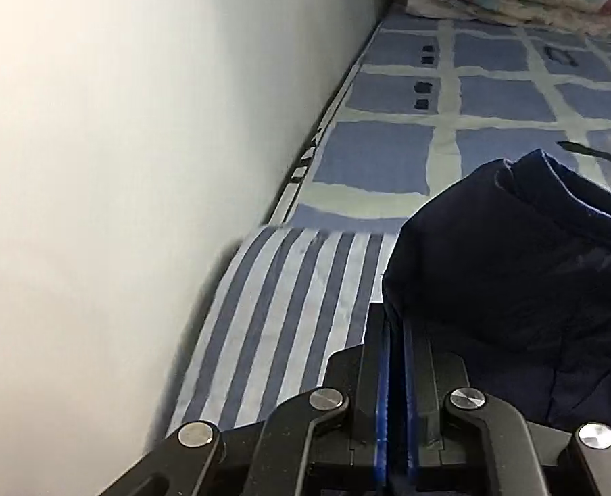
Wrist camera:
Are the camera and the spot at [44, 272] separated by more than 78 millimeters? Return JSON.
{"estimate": true}
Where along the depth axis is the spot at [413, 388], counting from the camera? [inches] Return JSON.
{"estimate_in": 3.3}
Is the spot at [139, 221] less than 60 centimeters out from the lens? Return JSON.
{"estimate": true}
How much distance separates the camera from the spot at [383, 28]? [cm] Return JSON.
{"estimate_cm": 70.7}
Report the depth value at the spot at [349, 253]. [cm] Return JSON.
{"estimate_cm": 31.2}
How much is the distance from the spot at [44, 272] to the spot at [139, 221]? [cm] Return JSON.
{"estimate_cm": 7.6}
